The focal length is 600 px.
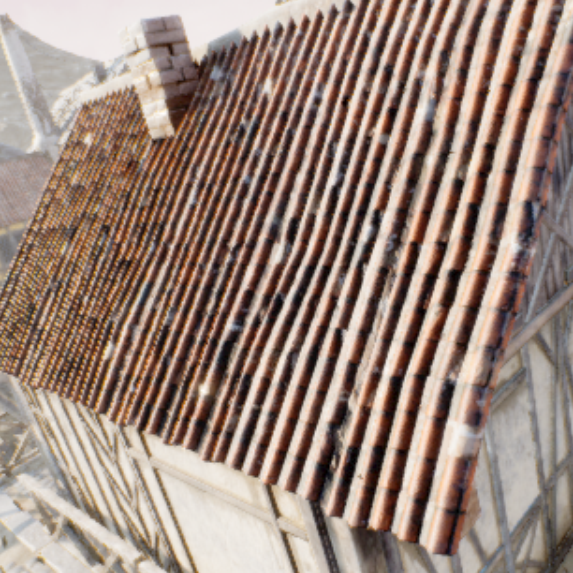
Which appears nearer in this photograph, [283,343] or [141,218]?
[283,343]

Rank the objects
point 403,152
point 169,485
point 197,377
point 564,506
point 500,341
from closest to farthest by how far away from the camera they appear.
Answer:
point 500,341 → point 403,152 → point 197,377 → point 169,485 → point 564,506

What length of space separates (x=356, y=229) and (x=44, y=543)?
7.53 metres

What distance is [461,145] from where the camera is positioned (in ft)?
12.9

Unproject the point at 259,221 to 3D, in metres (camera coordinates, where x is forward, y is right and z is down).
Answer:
(5.15, -0.22, -0.53)

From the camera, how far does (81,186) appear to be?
8351mm

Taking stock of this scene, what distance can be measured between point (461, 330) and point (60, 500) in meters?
6.50

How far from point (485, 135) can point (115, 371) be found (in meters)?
3.93

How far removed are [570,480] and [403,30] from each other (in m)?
4.89

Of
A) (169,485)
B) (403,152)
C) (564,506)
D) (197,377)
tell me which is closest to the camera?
(403,152)

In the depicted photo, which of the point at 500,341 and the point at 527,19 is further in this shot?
the point at 527,19

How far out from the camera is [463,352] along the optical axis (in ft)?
10.9

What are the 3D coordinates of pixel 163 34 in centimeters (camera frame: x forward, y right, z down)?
(679, -132, -273)

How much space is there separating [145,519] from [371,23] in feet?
18.0

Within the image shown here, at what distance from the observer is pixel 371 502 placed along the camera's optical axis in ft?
11.0

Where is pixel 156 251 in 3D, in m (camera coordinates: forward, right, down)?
(6.21, -1.31, -0.34)

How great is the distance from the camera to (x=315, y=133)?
5089mm

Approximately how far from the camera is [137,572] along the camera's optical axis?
654 cm

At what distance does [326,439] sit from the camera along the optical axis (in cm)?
368

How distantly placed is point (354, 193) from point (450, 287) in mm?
1275

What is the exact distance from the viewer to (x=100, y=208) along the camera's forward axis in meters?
7.62

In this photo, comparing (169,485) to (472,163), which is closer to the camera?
(472,163)

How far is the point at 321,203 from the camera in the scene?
474 cm
